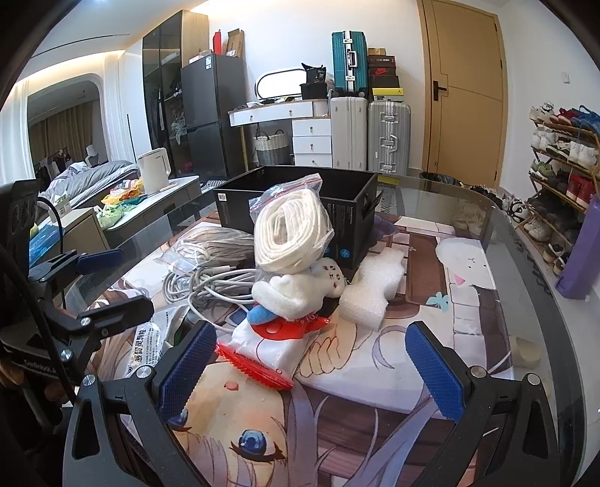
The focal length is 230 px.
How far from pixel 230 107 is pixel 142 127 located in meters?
1.443

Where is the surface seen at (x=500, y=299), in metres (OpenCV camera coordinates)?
(0.201, 0.042, 0.180)

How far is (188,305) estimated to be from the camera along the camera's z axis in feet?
0.583

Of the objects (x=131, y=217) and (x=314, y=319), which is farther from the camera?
(x=131, y=217)

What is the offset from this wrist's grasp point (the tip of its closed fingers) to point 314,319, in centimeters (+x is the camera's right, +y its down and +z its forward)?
(0.1, 0.6, 3.2)

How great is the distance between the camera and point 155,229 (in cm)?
35.9

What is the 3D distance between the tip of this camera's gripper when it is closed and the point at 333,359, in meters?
0.044

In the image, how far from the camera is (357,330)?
0.173 metres

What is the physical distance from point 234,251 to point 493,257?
0.323 metres

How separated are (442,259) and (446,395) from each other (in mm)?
215

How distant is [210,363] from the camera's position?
0.488 ft

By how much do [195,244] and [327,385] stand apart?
167 millimetres

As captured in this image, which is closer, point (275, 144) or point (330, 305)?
point (330, 305)

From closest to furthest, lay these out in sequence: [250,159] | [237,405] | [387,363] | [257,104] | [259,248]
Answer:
[237,405] → [387,363] → [259,248] → [257,104] → [250,159]

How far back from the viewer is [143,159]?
0.834 meters

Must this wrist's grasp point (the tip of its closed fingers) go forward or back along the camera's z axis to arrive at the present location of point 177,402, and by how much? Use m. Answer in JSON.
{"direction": "back", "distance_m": 0.067}

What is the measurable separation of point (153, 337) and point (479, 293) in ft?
1.019

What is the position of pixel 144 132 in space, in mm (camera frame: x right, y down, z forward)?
(-2213, -1684, 2096)

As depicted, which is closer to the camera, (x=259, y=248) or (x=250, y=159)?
(x=259, y=248)

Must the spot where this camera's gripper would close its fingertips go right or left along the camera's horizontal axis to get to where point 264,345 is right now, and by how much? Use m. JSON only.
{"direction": "left", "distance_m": 0.031}

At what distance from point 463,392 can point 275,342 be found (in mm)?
113

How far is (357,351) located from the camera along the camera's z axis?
0.513 feet

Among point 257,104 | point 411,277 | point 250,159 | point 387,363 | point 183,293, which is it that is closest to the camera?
point 387,363

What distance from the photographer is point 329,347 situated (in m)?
0.161

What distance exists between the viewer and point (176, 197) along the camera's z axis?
0.938m

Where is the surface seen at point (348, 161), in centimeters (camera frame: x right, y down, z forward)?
(31.5, -83.1, 181.1)

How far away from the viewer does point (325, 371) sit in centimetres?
14.4
